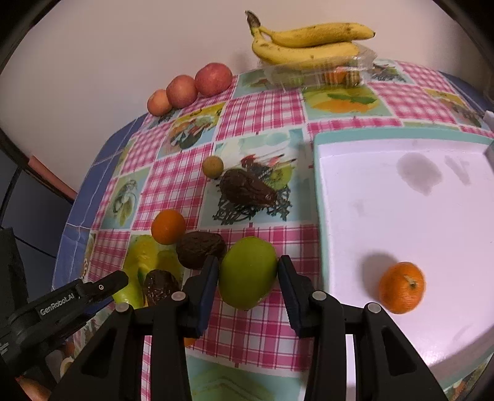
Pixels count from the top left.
Q1. depth check: the green mango located at (247, 269) vs the orange located at (169, 224), which is farther
A1. The orange, I'd say.

Q2. teleop here, will the green mango located at (247, 269) fit between the pads at 1.4 centimeters open? Write 1 for yes and 0 for no.
A2. 0

Q3. If you stretched a string from the green mango located at (247, 269) straight to the orange located at (169, 224), how long would it be (centimetres)?
A3. Somewhere around 10.3 centimeters.

